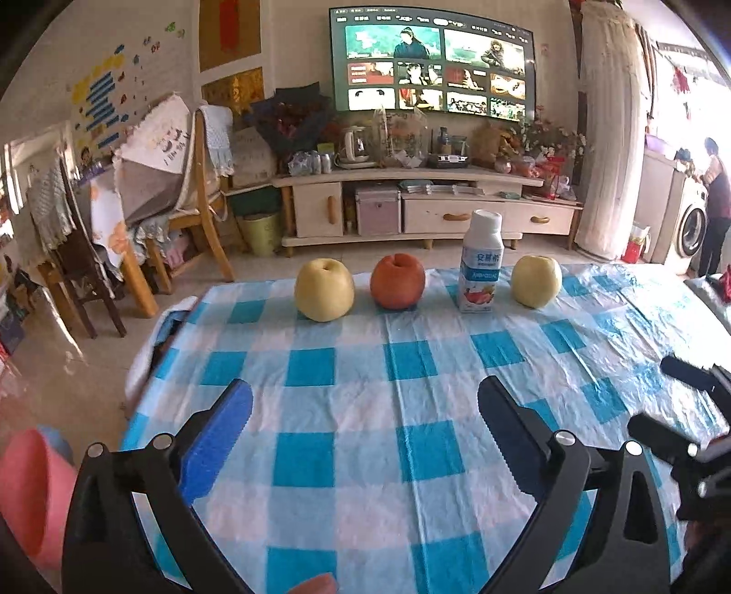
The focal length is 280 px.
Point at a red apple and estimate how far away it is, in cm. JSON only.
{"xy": [398, 281], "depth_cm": 35.4}
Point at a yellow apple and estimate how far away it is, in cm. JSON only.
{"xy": [325, 289], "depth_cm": 33.4}
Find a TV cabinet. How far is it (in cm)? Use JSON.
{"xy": [425, 206], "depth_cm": 133.0}
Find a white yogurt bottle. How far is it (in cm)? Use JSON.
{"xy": [480, 263], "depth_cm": 32.6}
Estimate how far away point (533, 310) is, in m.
0.364
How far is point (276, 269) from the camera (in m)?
1.392
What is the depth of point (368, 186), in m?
1.318
